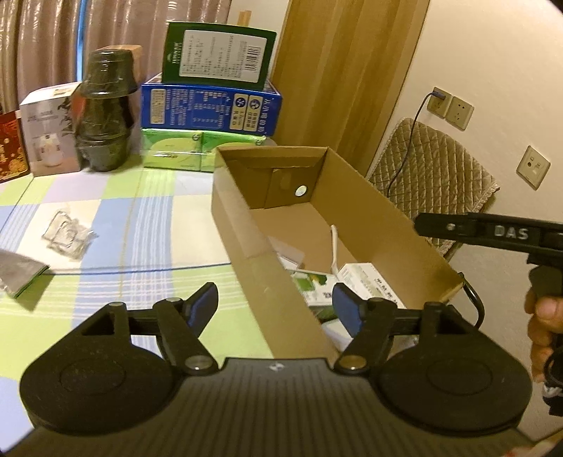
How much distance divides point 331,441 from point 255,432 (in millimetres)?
15

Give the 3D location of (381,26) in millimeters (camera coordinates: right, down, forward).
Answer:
(336, -633, 613)

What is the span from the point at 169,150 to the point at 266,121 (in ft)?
0.691

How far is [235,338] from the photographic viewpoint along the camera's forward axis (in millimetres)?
298

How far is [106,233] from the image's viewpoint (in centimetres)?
36.4

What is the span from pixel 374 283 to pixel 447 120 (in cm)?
65.8

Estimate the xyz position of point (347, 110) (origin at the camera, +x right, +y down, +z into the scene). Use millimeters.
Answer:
(236, -382, 804)

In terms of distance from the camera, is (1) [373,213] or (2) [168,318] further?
(1) [373,213]

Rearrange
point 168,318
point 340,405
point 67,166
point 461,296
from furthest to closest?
point 461,296 > point 67,166 > point 168,318 > point 340,405

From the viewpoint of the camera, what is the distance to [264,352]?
11.44 inches

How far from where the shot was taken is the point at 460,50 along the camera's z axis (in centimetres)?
54.4

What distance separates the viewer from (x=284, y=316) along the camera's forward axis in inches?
9.40

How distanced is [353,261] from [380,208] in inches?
4.41

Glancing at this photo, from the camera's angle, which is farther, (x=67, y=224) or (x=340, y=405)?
(x=67, y=224)

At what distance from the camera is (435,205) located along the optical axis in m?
0.689

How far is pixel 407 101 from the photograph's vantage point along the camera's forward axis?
802 millimetres

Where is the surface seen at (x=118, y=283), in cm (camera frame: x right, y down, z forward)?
(-21.9, 8.1, 30.9)

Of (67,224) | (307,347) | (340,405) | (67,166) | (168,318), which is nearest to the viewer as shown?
(340,405)

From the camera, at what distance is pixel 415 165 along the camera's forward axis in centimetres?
75.3

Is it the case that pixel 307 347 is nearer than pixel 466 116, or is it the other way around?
pixel 307 347

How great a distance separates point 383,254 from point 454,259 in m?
0.519

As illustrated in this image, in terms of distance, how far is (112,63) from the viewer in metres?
0.341

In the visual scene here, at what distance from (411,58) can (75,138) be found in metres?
1.054
